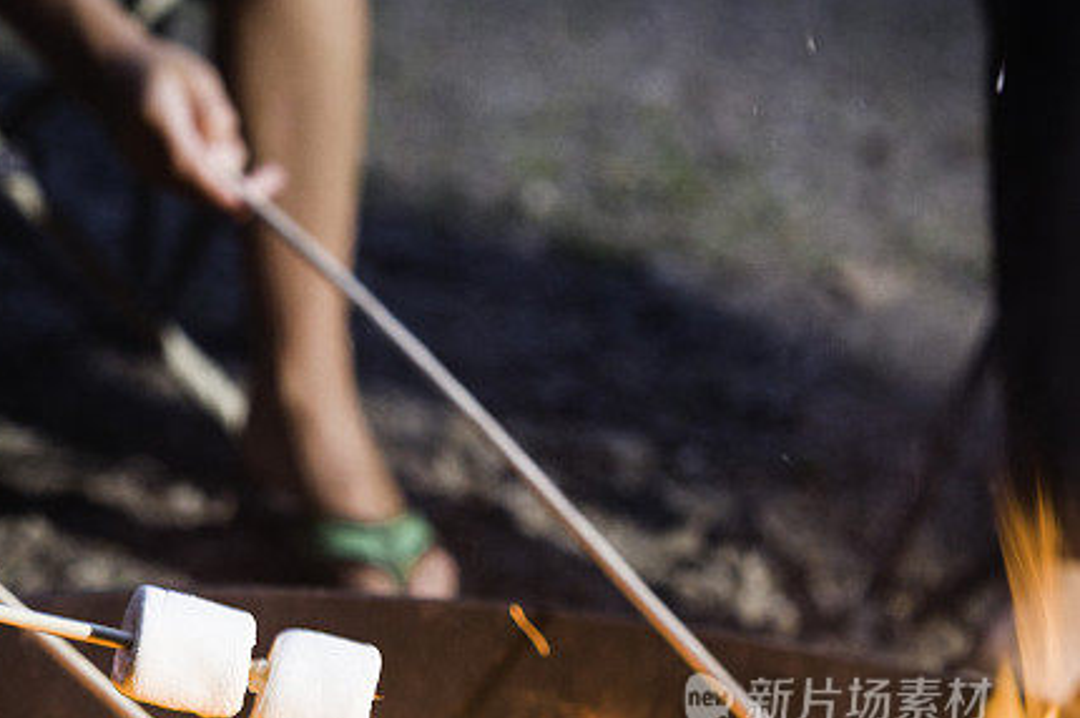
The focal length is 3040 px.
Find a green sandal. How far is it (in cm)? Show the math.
Position in the image: (375, 543)
Edge pixels: (307, 538), (433, 546)
Span in pixels = sqrt((433 - 307)^2 + (546 - 538)^2) = 126 px
Physical span ≈ 7.7 cm
Distance = focal length * physical span / span in pixels = 3040 * 7.7 / 126 = 185.8 cm
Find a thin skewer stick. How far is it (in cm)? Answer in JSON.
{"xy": [568, 520], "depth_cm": 124.0}
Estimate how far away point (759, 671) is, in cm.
127.2
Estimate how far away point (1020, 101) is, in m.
1.775
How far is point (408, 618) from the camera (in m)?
1.274
